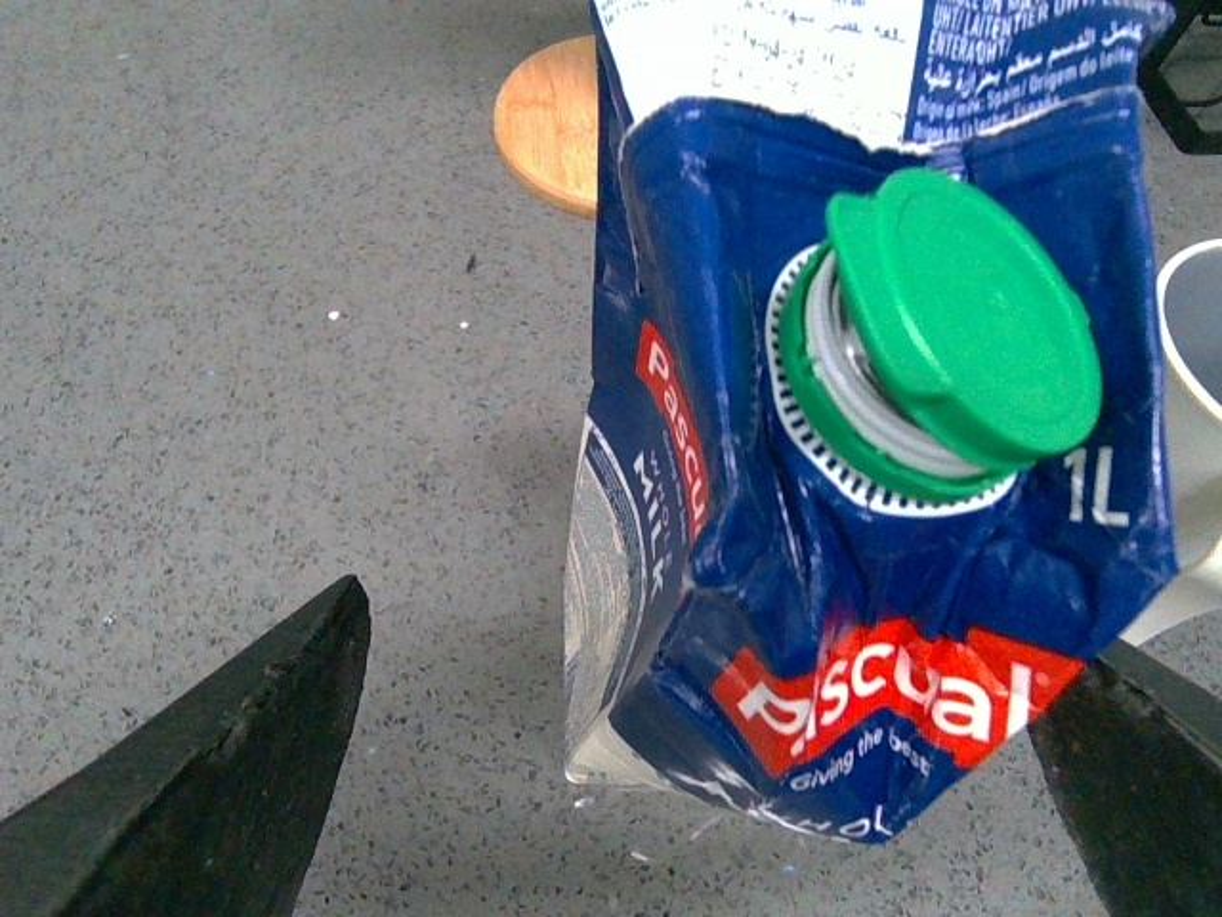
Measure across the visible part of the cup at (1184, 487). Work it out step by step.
True size ≈ 11.1 cm
Edges: (1171, 625), (1209, 241)
Apparent size = √((1209 − 1171)² + (625 − 241)²) = 386 px
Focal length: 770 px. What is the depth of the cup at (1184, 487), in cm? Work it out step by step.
Distance from the camera = focal length × true size / apparent size = 770 × 11.1 / 386 = 22.1 cm
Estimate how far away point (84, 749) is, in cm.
22.4
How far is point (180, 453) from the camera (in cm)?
27.5
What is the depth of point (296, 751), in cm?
8.2
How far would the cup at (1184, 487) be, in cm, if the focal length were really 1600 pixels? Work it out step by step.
Distance from the camera = focal length × true size / apparent size = 1600 × 11.1 / 386 = 46.0 cm
